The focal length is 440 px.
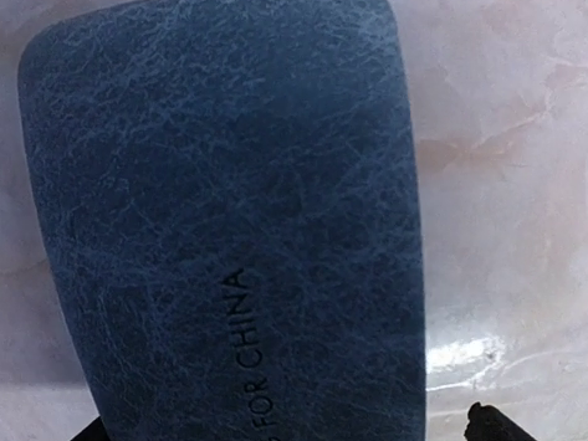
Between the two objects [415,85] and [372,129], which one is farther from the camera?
[415,85]

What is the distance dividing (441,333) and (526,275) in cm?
3.2

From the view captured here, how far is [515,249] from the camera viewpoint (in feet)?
0.385

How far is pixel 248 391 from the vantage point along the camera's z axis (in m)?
0.075

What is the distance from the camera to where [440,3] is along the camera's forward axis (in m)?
0.100

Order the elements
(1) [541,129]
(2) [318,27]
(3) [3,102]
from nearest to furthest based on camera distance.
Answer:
(2) [318,27] < (3) [3,102] < (1) [541,129]

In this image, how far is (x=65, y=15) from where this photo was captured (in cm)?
8.8

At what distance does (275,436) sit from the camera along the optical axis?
0.255 ft

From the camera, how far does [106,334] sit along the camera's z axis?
0.230 ft

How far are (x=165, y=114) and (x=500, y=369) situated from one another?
12.4cm

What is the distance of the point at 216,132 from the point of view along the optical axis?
0.215 feet

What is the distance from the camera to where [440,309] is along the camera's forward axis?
0.117 metres

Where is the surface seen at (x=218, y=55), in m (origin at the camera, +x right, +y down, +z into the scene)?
(-0.012, -0.025, 0.063)

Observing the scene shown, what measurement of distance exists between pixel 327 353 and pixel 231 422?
0.90 inches

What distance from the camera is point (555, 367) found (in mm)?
130

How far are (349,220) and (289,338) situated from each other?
0.023 metres

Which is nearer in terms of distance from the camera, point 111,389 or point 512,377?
point 111,389

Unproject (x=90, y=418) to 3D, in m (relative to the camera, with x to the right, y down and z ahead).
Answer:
(-0.059, 0.058, 0.110)

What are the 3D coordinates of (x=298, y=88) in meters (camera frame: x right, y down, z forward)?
(0.001, -0.020, 0.066)

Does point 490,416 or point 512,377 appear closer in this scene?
point 490,416

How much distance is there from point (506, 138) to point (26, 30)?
12.9 centimetres

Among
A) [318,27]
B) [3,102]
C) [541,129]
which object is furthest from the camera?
[541,129]

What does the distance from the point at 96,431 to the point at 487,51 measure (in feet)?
0.437
